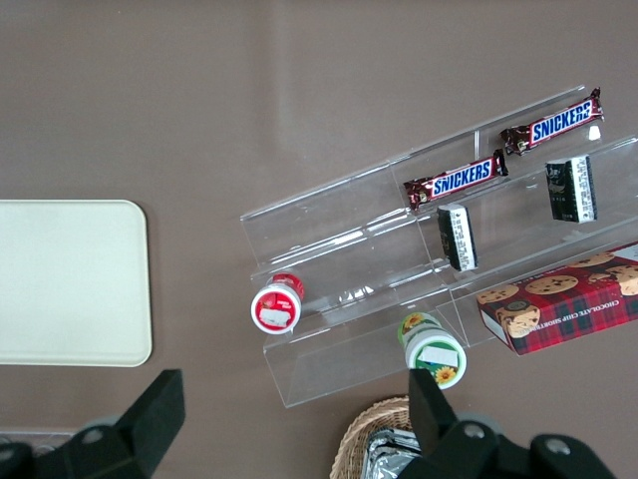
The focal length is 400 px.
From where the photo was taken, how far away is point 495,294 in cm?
44.0

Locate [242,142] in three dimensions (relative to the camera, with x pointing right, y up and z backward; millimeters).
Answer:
(-119, 136, -571)

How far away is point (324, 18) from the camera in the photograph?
0.547 metres

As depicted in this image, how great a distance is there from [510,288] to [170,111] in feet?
1.658

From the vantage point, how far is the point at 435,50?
0.547 meters

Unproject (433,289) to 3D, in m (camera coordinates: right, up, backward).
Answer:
(0.154, -0.076, -0.563)

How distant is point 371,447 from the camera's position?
55.0 cm

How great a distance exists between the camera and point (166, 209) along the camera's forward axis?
587 mm

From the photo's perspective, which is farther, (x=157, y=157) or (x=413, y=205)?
(x=157, y=157)

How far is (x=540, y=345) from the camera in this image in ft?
1.204

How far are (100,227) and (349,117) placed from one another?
404mm

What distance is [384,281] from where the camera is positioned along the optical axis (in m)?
0.588

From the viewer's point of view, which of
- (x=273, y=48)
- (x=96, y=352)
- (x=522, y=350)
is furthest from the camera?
(x=96, y=352)

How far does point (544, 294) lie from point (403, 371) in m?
0.266

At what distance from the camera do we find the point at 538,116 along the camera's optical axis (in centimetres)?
54.9

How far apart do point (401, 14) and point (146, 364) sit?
0.636 metres

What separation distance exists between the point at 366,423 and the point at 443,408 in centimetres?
52.0

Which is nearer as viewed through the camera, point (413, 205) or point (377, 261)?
point (413, 205)

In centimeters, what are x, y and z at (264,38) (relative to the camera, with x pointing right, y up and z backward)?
(-8.4, 27.6, -55.4)

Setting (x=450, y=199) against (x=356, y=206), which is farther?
(x=356, y=206)

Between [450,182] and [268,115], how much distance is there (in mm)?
270

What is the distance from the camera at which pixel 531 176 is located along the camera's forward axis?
55.0 centimetres

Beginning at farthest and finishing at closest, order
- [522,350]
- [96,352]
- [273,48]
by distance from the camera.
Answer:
[96,352] → [273,48] → [522,350]
